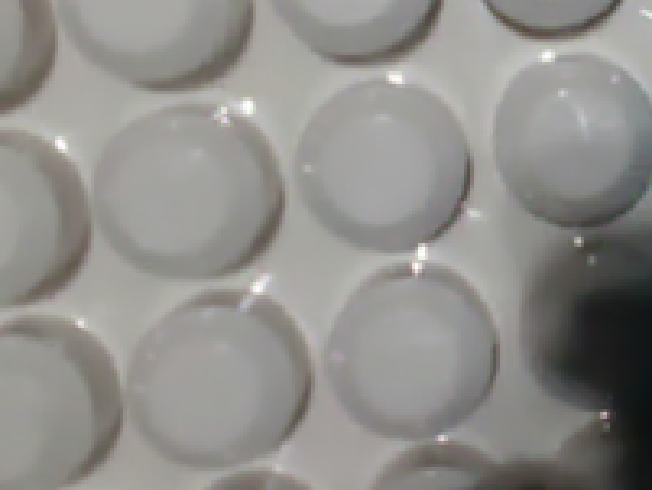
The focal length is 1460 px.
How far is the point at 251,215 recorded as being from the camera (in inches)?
9.40

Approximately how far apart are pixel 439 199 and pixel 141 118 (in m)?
0.049

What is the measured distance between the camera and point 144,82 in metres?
0.239

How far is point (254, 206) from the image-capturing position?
239 millimetres

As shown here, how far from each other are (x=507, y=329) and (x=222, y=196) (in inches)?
2.03

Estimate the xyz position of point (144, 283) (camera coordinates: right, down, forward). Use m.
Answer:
(-0.029, 0.006, 0.250)

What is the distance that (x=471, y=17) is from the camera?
239 millimetres

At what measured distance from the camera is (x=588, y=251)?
24.0 centimetres

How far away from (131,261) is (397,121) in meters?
0.047

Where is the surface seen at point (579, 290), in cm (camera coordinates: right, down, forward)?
(4.2, 0.8, 24.2)

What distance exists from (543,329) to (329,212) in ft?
0.134

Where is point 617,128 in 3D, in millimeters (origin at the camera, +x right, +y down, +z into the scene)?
(47, -19, 235)

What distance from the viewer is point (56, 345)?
0.247 metres

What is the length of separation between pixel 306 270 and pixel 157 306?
25 millimetres

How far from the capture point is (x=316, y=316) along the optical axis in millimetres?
250

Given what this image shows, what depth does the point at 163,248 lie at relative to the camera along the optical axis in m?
0.240

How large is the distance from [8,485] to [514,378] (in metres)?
0.081

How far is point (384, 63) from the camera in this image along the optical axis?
24.3cm
